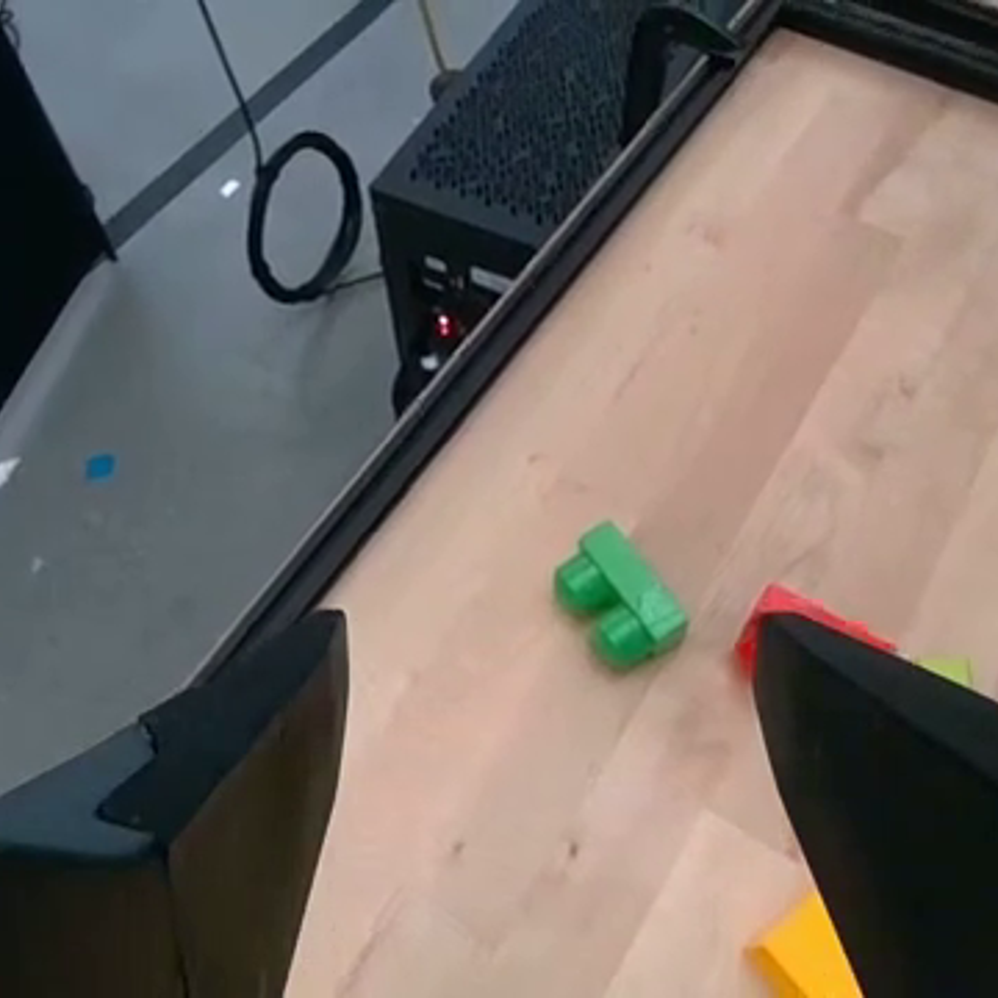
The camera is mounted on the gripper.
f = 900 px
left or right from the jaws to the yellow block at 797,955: Right.
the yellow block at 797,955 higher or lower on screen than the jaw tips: Lower.
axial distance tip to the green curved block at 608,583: 11.6 inches.
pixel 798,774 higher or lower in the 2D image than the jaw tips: Lower.
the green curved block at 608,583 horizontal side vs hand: Right.
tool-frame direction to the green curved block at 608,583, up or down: Down.
